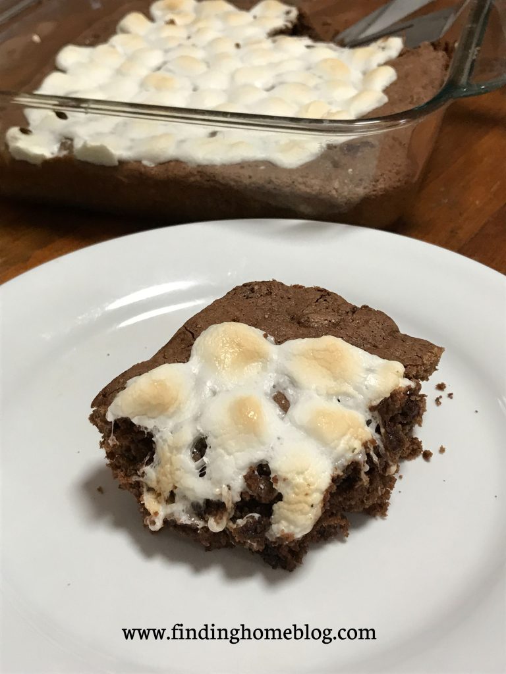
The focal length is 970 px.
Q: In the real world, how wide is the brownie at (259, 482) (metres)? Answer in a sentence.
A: I'd put it at 0.082 meters.
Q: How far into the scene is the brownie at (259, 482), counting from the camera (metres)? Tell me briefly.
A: 0.211 meters, roughly.
